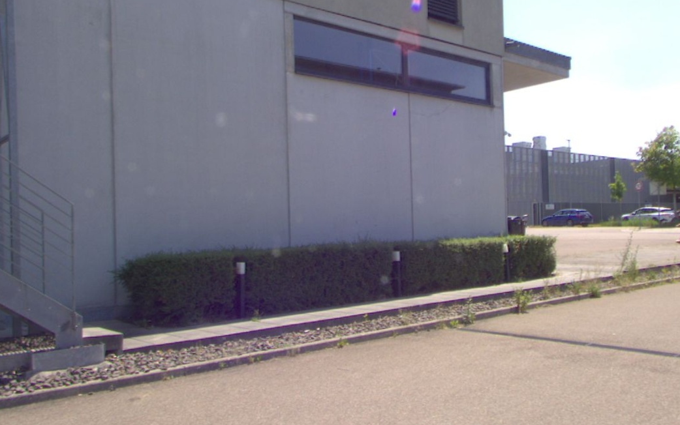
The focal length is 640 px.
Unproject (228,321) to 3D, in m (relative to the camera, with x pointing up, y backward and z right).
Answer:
(-1.36, -8.41, -1.45)

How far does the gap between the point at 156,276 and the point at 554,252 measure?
28.3 ft

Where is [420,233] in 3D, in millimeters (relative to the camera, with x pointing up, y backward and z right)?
(-393, -12560, 1595)

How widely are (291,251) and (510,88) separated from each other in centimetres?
1073

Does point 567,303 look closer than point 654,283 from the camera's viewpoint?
Yes

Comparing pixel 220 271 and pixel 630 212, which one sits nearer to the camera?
pixel 220 271

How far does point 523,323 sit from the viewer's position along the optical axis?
8916mm

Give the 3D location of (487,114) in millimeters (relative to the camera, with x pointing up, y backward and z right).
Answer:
(2073, -14027, 3248)

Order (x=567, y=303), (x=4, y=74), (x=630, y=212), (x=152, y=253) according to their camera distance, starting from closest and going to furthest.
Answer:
1. (x=4, y=74)
2. (x=152, y=253)
3. (x=567, y=303)
4. (x=630, y=212)

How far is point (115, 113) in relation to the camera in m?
8.90

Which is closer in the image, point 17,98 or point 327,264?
point 17,98

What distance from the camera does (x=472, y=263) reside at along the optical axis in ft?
38.3

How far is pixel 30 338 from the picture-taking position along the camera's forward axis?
6602 millimetres

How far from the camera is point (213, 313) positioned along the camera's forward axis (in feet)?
28.1

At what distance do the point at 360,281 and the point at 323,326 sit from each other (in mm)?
1915

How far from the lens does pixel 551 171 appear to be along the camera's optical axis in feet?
258

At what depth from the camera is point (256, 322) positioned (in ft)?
26.5

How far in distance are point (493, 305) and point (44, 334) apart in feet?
20.9

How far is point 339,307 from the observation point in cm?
945

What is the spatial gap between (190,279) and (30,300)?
2326mm

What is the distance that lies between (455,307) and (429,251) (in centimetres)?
144

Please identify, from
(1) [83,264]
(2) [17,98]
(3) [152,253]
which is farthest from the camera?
(3) [152,253]

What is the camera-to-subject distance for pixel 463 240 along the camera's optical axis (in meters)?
11.6
